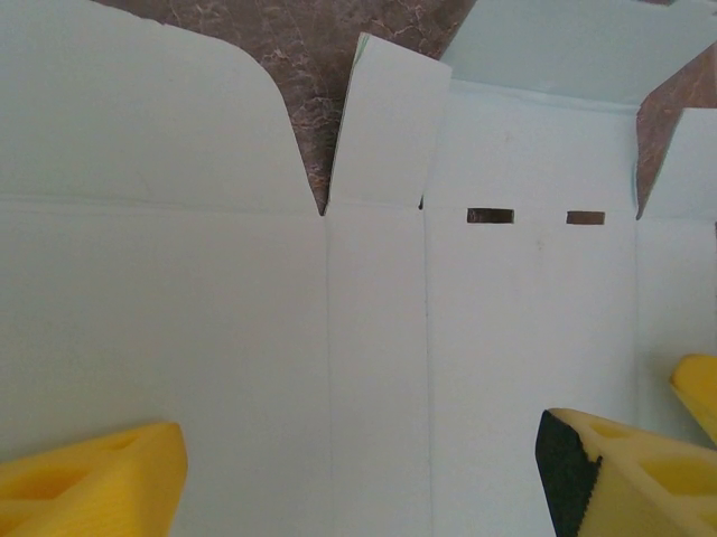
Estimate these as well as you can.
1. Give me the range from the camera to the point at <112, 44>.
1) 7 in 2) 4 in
2) 4 in
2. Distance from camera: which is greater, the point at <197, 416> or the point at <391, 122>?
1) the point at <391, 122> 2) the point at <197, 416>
1) the point at <391, 122>
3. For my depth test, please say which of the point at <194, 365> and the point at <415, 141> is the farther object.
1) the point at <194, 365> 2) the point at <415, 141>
2) the point at <415, 141>
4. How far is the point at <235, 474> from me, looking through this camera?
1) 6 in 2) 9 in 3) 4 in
3) 4 in
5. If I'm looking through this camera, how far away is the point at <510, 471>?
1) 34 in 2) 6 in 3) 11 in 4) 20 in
2) 6 in
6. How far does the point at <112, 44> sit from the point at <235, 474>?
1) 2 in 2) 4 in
2) 4 in
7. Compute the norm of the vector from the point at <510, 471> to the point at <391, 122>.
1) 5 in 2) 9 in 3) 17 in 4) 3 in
1) 5 in
